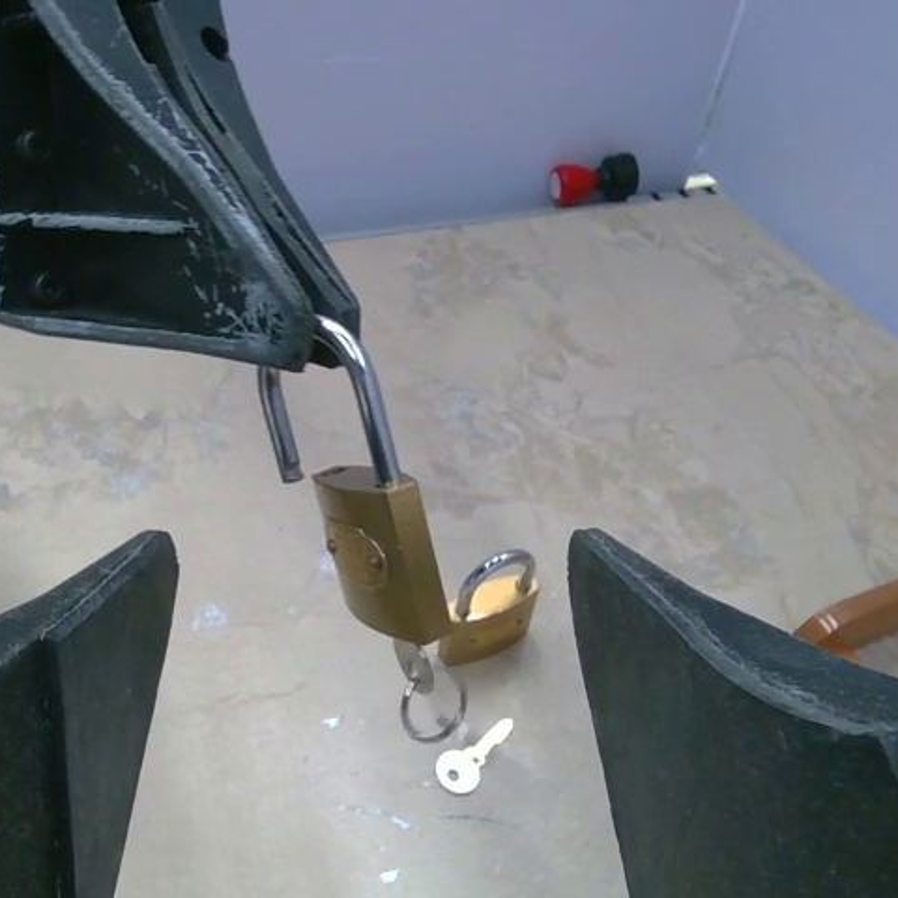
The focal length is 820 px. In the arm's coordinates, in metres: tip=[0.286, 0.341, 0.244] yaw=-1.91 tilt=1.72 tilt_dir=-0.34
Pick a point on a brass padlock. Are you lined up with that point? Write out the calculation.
Brass padlock: pixel (494, 607)
Going straight down, the gripper lands at: (371, 547)
Offset right in the picture ≈ 0.057 m
Offset up in the picture ≈ 0.130 m, after correcting for the viewing angle (in raw pixels, the point is below the landing spot)
Picture right, in the arm's axes = (cos(yaw), sin(yaw)) = (cos(-1.91), sin(-1.91)) = (-0.333, -0.943)
Picture up, in the arm's axes = (-sin(yaw), cos(yaw)) = (0.943, -0.333)
Move = offset right * picture right + offset up * picture up = 0.057 * (-0.333, -0.943) + 0.130 * (0.943, -0.333) = (0.104, -0.097) m
New position = tip + move = (0.286, 0.341) + (0.104, -0.097) = (0.390, 0.244) m
Distance to move = sqrt(0.104^2 + (-0.097)^2) = 0.142 m
Lined up (within 0.02 m)? 0.142 >= 0.02, so no
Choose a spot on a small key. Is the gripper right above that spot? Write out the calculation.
Small key: pixel (461, 762)
Going straight down, the gripper lands at: (371, 547)
Offset right in the picture ≈ 0.040 m
Offset up in the picture ≈ 0.075 m, after correcting for the viewing angle (in raw pixels, the point is below the landing spot)
Picture right, in the arm's axes = (cos(yaw), sin(yaw)) = (cos(-1.91), sin(-1.91)) = (-0.333, -0.943)
Picture up, in the arm's axes = (-sin(yaw), cos(yaw)) = (0.943, -0.333)
Move = offset right * picture right + offset up * picture up = 0.040 * (-0.333, -0.943) + 0.075 * (0.943, -0.333) = (0.057, -0.063) m
New position = tip + move = (0.286, 0.341) + (0.057, -0.063) = (0.343, 0.278) m
Distance to move = sqrt(0.057^2 + (-0.063)^2) = 0.085 m
Lined up (within 0.02 m)? 0.085 >= 0.02, so no
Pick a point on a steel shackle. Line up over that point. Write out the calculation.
Steel shackle: pixel (333, 335)
Going straight down, the gripper lands at: (371, 547)
Offset right in the picture ≈ -0.008 m
Offset up in the picture ≈ 0.026 m
Picture right, in the arm's axes = (cos(yaw), sin(yaw)) = (cos(-1.91), sin(-1.91)) = (-0.333, -0.943)
Picture up, in the arm's axes = (-sin(yaw), cos(yaw)) = (0.943, -0.333)
Move = offset right * picture right + offset up * picture up = -0.008 * (-0.333, -0.943) + 0.026 * (0.943, -0.333) = (0.027, -0.001) m
New position = tip + move = (0.286, 0.341) + (0.027, -0.001) = (0.313, 0.340) m
Distance to move = sqrt(0.027^2 + (-0.001)^2) = 0.027 m
Lined up before moving (within 0.02 m)? 0.027 >= 0.02, so no
